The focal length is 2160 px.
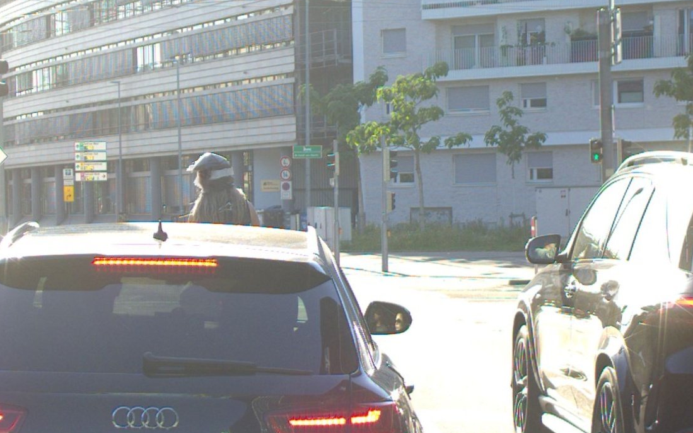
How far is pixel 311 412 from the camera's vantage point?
21.8 feet

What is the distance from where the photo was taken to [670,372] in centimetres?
953

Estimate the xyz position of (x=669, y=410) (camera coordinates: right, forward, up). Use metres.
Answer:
(1.41, 9.47, -0.84)

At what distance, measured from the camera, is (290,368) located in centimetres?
661

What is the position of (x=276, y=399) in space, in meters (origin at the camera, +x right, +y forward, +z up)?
(-0.21, 6.52, -0.55)

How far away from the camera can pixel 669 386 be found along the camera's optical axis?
9.43 meters

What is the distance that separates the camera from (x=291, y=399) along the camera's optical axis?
656 centimetres

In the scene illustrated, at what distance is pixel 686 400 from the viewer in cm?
941

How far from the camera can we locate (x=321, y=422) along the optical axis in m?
6.59

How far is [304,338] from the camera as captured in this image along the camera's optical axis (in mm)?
6808

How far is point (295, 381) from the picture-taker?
6.65m

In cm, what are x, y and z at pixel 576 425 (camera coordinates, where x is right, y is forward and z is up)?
(129, 1216, -117)
